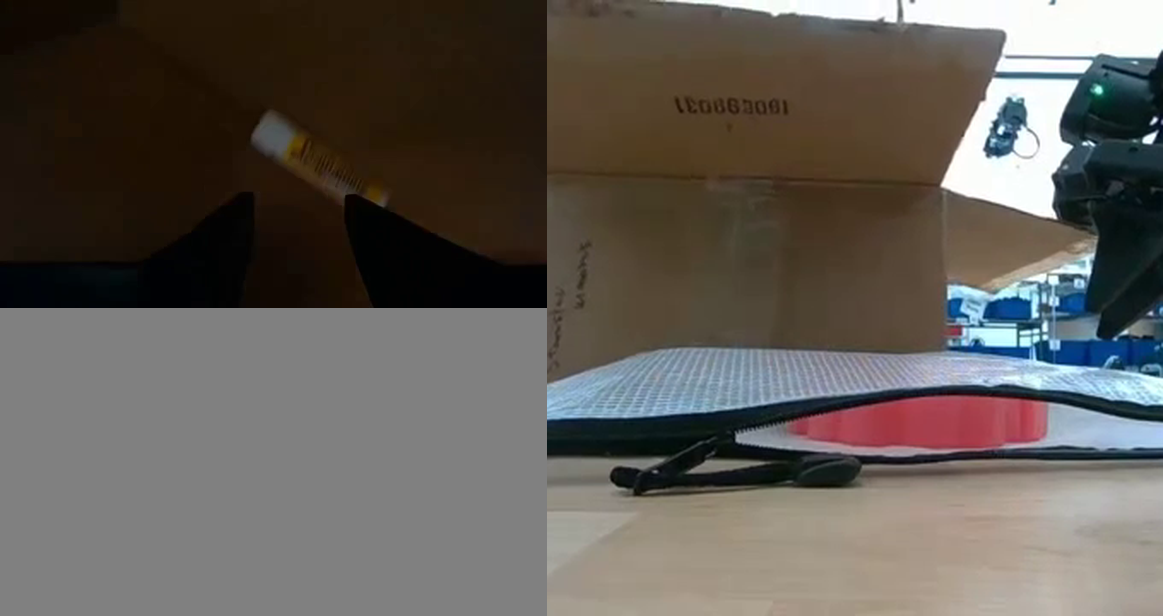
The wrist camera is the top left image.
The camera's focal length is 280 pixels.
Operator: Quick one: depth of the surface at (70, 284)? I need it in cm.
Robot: 3.5cm
